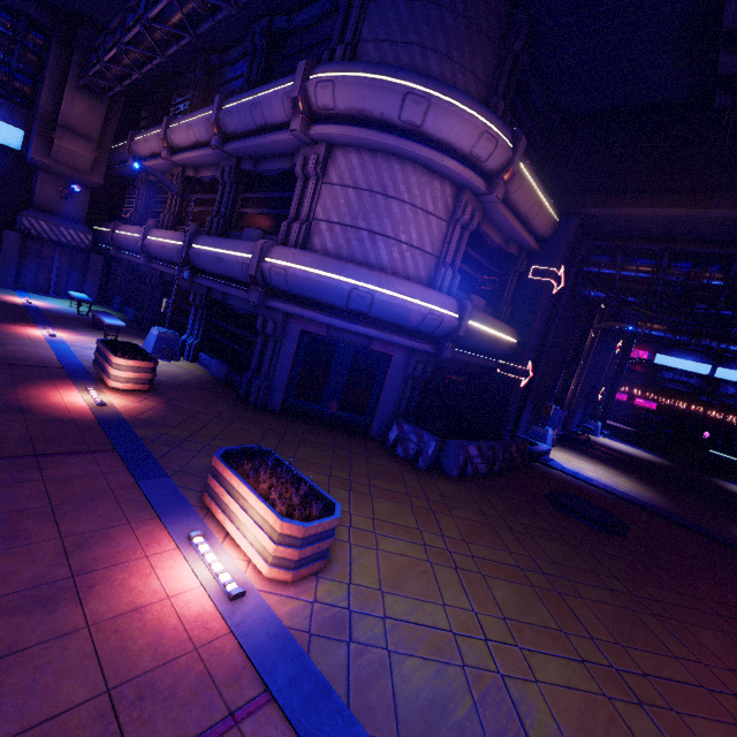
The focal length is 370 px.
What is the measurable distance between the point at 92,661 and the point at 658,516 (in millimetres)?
14616

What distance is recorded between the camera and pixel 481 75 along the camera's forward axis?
9.88 m

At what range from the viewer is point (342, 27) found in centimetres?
1010

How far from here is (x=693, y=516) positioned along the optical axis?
42.5ft

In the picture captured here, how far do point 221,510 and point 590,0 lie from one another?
564 inches

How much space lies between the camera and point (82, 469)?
18.6 feet

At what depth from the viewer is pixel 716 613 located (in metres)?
6.86

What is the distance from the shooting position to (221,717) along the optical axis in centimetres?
299

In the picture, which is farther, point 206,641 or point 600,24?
point 600,24

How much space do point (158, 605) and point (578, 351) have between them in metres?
22.2

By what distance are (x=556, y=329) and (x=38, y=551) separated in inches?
734

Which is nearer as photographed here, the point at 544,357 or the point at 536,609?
the point at 536,609

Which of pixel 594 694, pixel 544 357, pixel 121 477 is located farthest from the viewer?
pixel 544 357

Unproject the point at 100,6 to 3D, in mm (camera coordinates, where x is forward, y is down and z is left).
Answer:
(15156, -14896, 11012)

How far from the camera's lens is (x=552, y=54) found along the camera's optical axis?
36.9 feet

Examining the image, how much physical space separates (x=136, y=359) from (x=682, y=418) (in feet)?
204

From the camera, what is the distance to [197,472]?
6516 mm

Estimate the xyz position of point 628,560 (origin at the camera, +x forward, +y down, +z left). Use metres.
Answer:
(8.00, 4.16, -5.63)

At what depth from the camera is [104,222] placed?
2156 cm

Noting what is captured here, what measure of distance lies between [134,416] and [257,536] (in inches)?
202

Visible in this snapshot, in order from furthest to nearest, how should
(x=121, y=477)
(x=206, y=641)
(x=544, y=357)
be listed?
(x=544, y=357), (x=121, y=477), (x=206, y=641)

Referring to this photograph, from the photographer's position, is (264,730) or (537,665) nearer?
(264,730)

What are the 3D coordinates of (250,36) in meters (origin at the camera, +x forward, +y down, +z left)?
(13.07, -11.78, 4.19)
